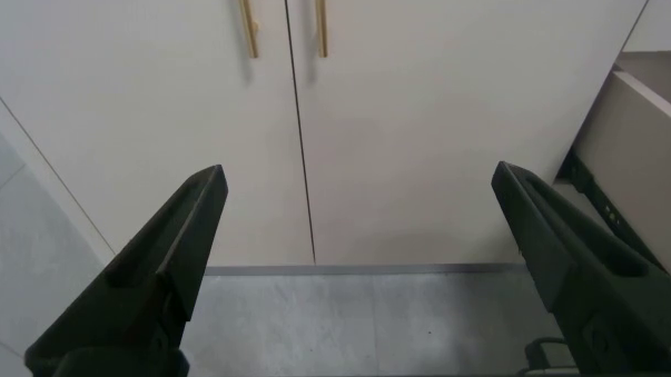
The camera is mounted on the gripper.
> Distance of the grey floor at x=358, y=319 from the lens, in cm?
73.4
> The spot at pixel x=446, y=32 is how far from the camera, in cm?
40.9
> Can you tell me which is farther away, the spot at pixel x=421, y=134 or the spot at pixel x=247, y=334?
spot at pixel x=247, y=334
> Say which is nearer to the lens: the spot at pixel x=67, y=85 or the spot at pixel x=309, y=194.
spot at pixel x=67, y=85
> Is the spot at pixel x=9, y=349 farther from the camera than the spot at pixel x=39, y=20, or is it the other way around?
spot at pixel x=9, y=349
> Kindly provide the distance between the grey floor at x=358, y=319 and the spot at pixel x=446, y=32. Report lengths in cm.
55.5
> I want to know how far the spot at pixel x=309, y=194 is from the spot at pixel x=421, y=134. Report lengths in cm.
19.6
